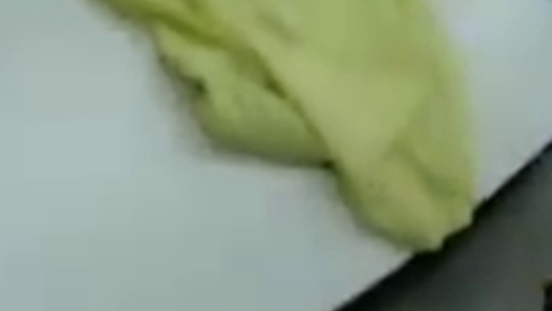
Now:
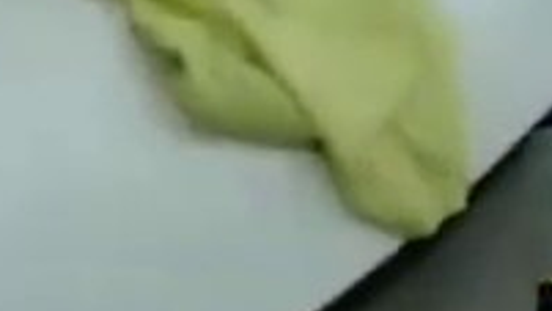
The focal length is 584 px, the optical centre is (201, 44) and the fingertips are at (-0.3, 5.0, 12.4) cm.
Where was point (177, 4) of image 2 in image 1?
[201, 36]
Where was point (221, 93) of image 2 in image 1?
[241, 117]
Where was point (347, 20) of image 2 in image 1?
[360, 51]
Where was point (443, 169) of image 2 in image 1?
[450, 189]
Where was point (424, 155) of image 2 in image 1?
[432, 176]
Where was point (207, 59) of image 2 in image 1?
[229, 86]
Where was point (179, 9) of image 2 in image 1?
[203, 41]
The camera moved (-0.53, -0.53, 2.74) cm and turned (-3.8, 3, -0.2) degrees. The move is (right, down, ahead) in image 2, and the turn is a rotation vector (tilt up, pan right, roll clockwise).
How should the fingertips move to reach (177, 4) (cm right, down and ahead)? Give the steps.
Same point in image 1: (201, 36)
Lens distortion: small
With the camera's turn undone = (201, 36) rotated by (3.8, -3, 0.2) degrees = (170, -3)
Parallax in x = 170 - 177 = -7 px, too small to triangulate
Depth by eye ≈ 30.2 cm
Right of the camera = (x - centre x) * depth / focal length = (177 - 201) * 30.2 / 584 = -1.2 cm
Down from the camera = (y - centre y) * depth / focal length = (4 - 44) * 30.2 / 584 = -2.1 cm
From the fingertips = (right, down, depth) - fingertips = (-1.2, -2.1, 30.2) - (-0.3, 5.0, 12.4) = (-0.9, -7.1, 17.8) cm
Between the fingers? no
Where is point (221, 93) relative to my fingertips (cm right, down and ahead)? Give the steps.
Same point in image 1: (241, 117)
Lens distortion: small
With the camera's turn undone = (241, 117) rotated by (3.8, -3, 0.2) degrees = (210, 78)
Parallax in y = 78 - 93 = -15 px
Pixels from centre = 78 - 44 = 34 px
Depth = (focal length * move down - pixels from centre * move ahead) / parallax = (584 * (-0.53) - 34 * 2.74) / (-15) = (-309.52 - 93.16) / (-15) = -402.68 / (-15) = 26.8 cm
Right of the camera = (x - centre x) * depth / focal length = (221 - 201) * 26.8 / 584 = 0.9 cm
Down from the camera = (y - centre y) * depth / focal length = (93 - 44) * 26.8 / 584 = 2.2 cm
From the fingertips = (right, down, depth) - fingertips = (0.9, 2.2, 26.8) - (-0.3, 5.0, 12.4) = (1.2, -2.8, 14.4) cm
Between the fingers? no
